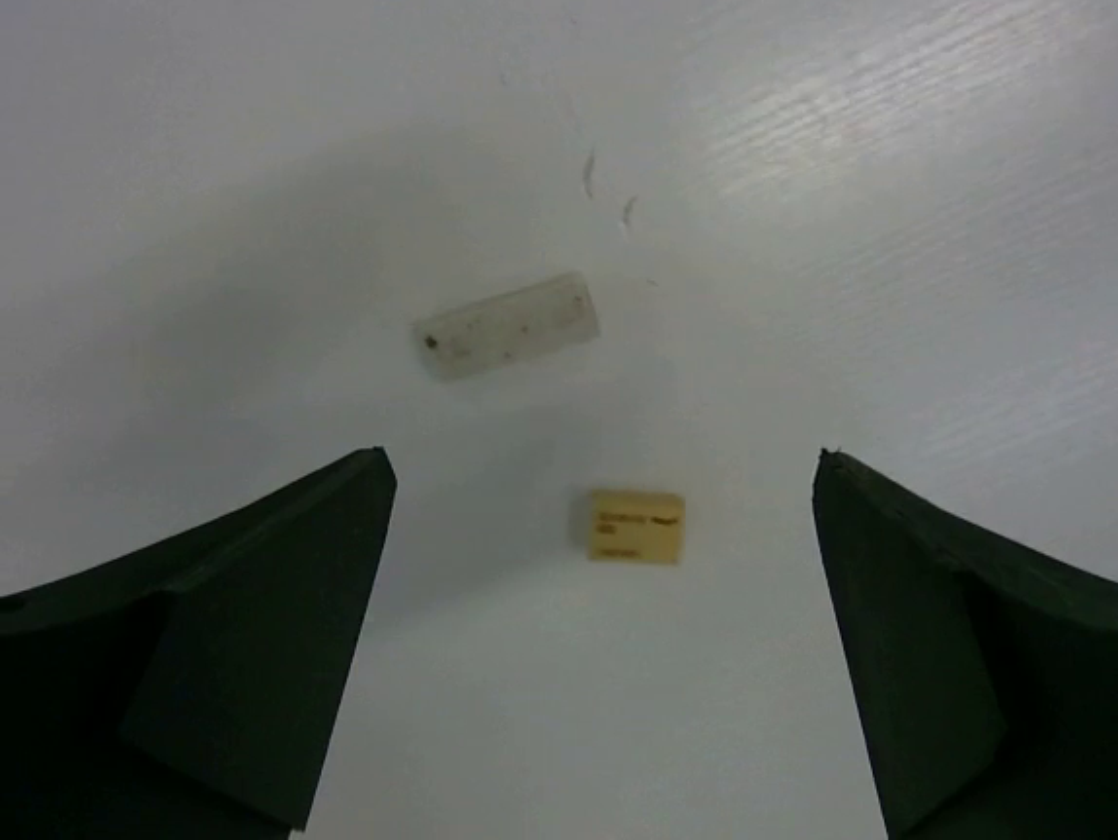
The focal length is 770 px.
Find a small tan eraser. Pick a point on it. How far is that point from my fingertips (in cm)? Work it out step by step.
Where the fingertips would meet: at (595, 468), depth ≈ 14.9 cm
Small tan eraser: at (637, 527), depth ≈ 25.4 cm
Ahead = object depth - fingertip depth = 25.4 - 14.9 = 10.5 cm
Right of the fingertips ≈ 0.9 cm
Down from the fingertips ≈ 3.3 cm
Distance = √(ahead² + right² + down²) = √(10.5² + 0.9² + 3.3²) = 11.0 cm
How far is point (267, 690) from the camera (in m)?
0.098
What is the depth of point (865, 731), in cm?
11.5
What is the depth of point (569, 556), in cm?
26.8
